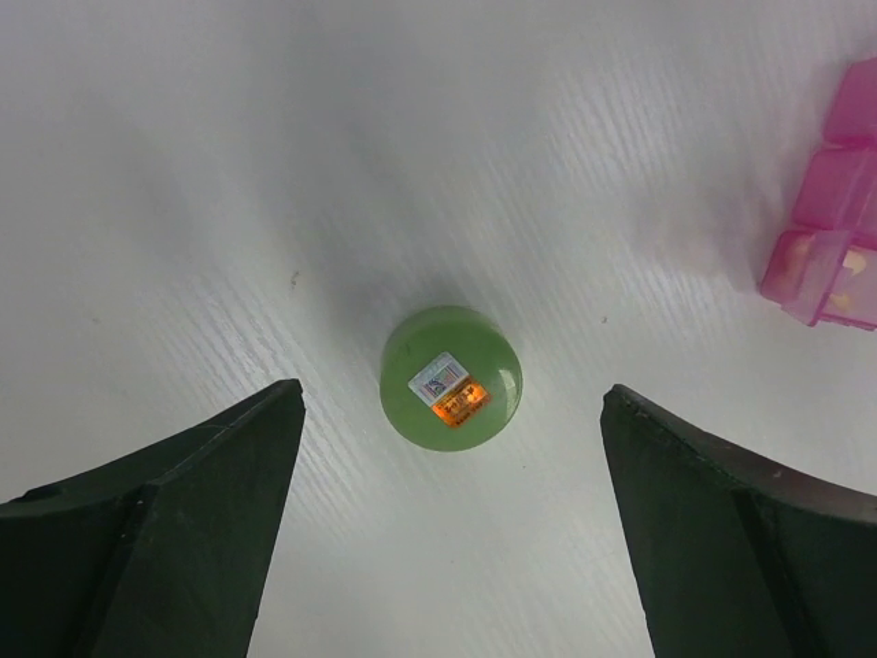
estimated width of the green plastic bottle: 47 millimeters
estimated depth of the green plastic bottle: 179 millimeters
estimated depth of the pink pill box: 172 millimeters
